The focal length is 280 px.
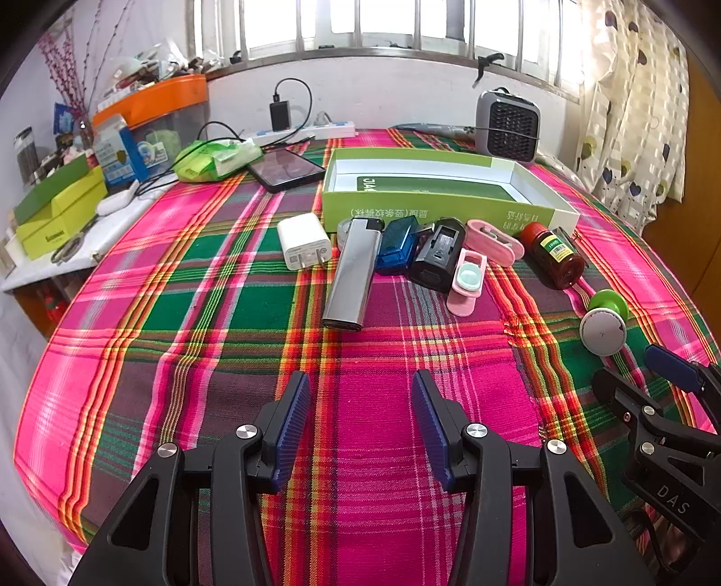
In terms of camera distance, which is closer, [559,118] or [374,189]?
[374,189]

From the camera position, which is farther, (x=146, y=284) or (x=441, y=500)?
(x=146, y=284)

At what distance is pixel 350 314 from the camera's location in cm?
14.4

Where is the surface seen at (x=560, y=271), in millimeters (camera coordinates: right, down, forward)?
(140, -25, 156)

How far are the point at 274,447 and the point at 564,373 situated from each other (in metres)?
0.150

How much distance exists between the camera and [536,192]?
0.259 meters

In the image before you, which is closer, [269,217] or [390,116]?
[269,217]

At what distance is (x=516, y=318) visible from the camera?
0.153 metres

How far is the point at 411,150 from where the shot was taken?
29.2cm

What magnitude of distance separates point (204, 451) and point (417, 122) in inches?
28.57

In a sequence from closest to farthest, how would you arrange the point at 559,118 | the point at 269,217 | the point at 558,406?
the point at 558,406 < the point at 269,217 < the point at 559,118

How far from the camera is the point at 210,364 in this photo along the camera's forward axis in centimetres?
13.4

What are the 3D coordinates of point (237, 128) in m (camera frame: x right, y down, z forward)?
(-0.313, -0.457, 0.553)

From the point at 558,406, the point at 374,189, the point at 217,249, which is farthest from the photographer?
the point at 374,189

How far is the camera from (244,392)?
0.404 feet

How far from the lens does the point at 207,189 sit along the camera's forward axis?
318 mm

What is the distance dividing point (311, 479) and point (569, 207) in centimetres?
30.3

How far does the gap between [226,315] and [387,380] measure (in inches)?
4.11

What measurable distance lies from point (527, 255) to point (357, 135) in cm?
46.1

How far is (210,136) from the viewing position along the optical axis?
55.8cm

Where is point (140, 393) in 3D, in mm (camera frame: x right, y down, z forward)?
(-125, 49, 117)

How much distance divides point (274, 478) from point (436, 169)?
346 millimetres

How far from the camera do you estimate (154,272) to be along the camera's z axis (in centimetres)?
19.4
